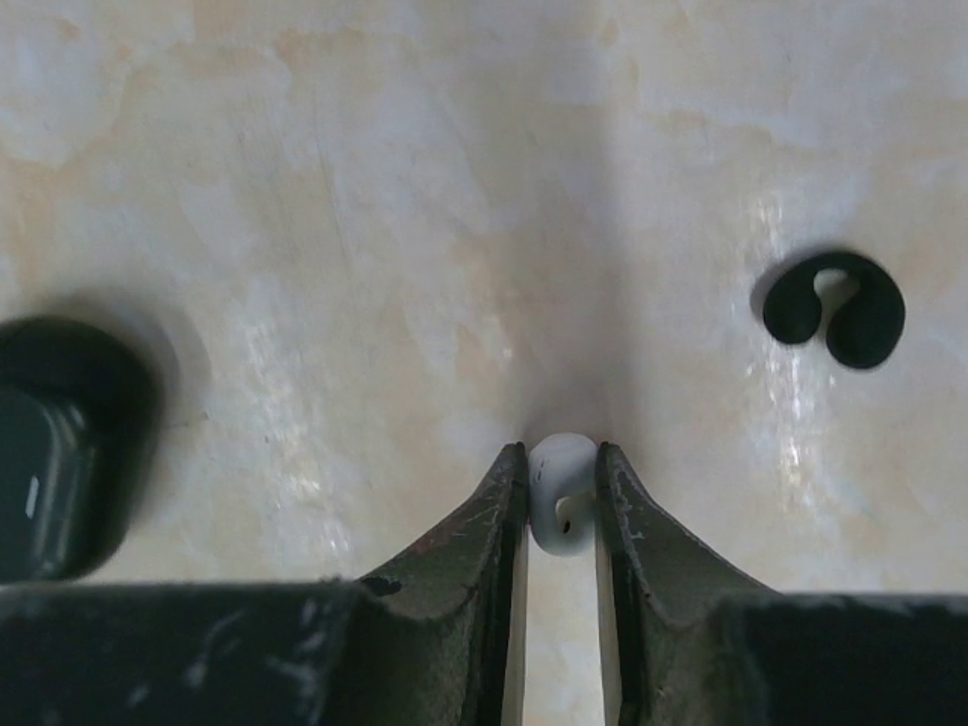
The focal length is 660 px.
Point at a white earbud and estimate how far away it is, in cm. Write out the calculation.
Pixel: (560, 496)
Edge pixels: (563, 433), (563, 555)
Size in the image = 555 - 433 = 122 px
True size ≈ 2.7 cm
Distance = focal length × true size / size in the image = 660 × 2.7 / 122 = 14.6 cm
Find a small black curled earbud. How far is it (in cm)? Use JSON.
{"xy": [844, 316], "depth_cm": 13.4}
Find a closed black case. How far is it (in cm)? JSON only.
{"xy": [37, 448], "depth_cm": 13.5}
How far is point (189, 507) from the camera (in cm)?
16.3
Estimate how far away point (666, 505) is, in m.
0.156
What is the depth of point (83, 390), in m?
0.136
